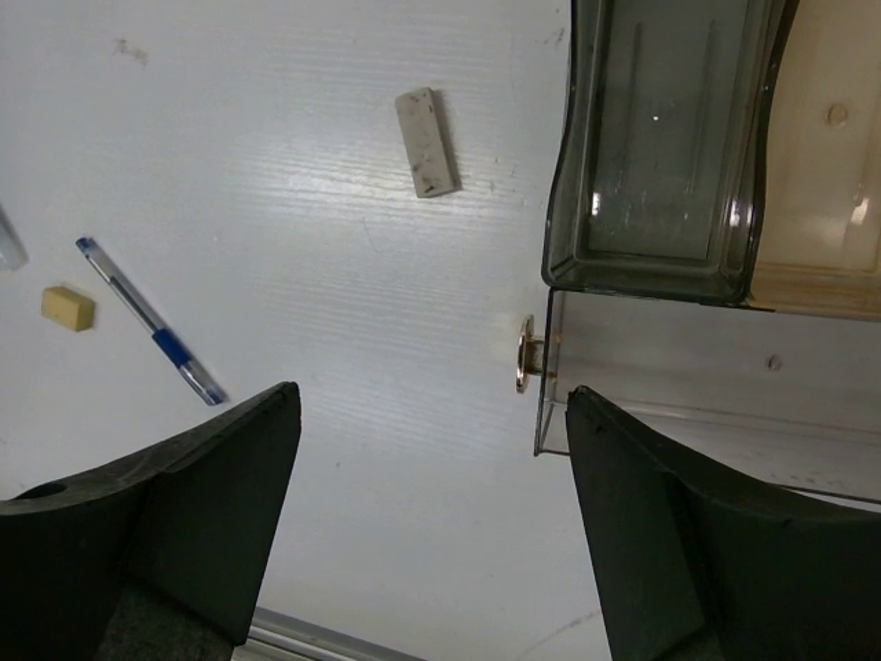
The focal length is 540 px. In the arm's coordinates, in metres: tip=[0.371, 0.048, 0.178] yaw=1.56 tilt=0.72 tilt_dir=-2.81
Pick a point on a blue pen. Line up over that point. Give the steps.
Blue pen: at (174, 350)
Spot straight below the gripper: (524, 306)
Offset right in the image ≈ -0.237 m
Offset up in the image ≈ -0.041 m
Image right, in the arm's axes = (cos(yaw), sin(yaw)) = (cos(1.56), sin(1.56)) = (0.011, 1.000)
Image up, in the arm's axes = (-sin(yaw), cos(yaw)) = (-1.000, 0.011)
Move = offset right · image right + offset up · image up = -0.237 · (0.011, 1.000) + (-0.041) · (-1.000, 0.011) = (0.038, -0.237) m
Target = tip + move = (0.371, 0.048) + (0.038, -0.237) = (0.409, -0.189) m
Distance to move = √(0.038² + (-0.237)²) = 0.240 m
Lined up already (within 0.02 m)? 0.240 ≥ 0.02, so no
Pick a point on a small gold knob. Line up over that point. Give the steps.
Small gold knob: at (526, 355)
Spot straight below the gripper: (524, 306)
Offset right in the image ≈ 0.008 m
Offset up in the image ≈ -0.017 m
Image right, in the arm's axes = (cos(yaw), sin(yaw)) = (cos(1.56), sin(1.56)) = (0.011, 1.000)
Image up, in the arm's axes = (-sin(yaw), cos(yaw)) = (-1.000, 0.011)
Move = offset right · image right + offset up · image up = 0.008 · (0.011, 1.000) + (-0.017) · (-1.000, 0.011) = (0.017, 0.008) m
Target = tip + move = (0.371, 0.048) + (0.017, 0.008) = (0.388, 0.056) m
Distance to move = √(0.017² + 0.008²) = 0.019 m
Lined up already (within 0.02 m)? 0.019 < 0.02, so yes
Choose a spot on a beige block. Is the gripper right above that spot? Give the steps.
Beige block: at (427, 142)
Spot straight below the gripper: (524, 306)
Offset right in the image ≈ -0.052 m
Offset up in the image ≈ 0.087 m
Image right, in the arm's axes = (cos(yaw), sin(yaw)) = (cos(1.56), sin(1.56)) = (0.011, 1.000)
Image up, in the arm's axes = (-sin(yaw), cos(yaw)) = (-1.000, 0.011)
Move = offset right · image right + offset up · image up = -0.052 · (0.011, 1.000) + 0.087 · (-1.000, 0.011) = (-0.088, -0.051) m
Target = tip + move = (0.371, 0.048) + (-0.088, -0.051) = (0.283, -0.003) m
Distance to move = √((-0.088)² + (-0.051)²) = 0.102 m
Lined up (within 0.02 m)? 0.102 ≥ 0.02, so no
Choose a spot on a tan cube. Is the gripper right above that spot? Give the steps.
Tan cube: at (65, 309)
Spot straight below the gripper: (524, 306)
Offset right in the image ≈ -0.323 m
Offset up in the image ≈ -0.015 m
Image right, in the arm's axes = (cos(yaw), sin(yaw)) = (cos(1.56), sin(1.56)) = (0.011, 1.000)
Image up, in the arm's axes = (-sin(yaw), cos(yaw)) = (-1.000, 0.011)
Move = offset right · image right + offset up · image up = -0.323 · (0.011, 1.000) + (-0.015) · (-1.000, 0.011) = (0.011, -0.323) m
Target = tip + move = (0.371, 0.048) + (0.011, -0.323) = (0.382, -0.275) m
Distance to move = √(0.011² + (-0.323)²) = 0.323 m
Lined up (within 0.02 m)? 0.323 ≥ 0.02, so no
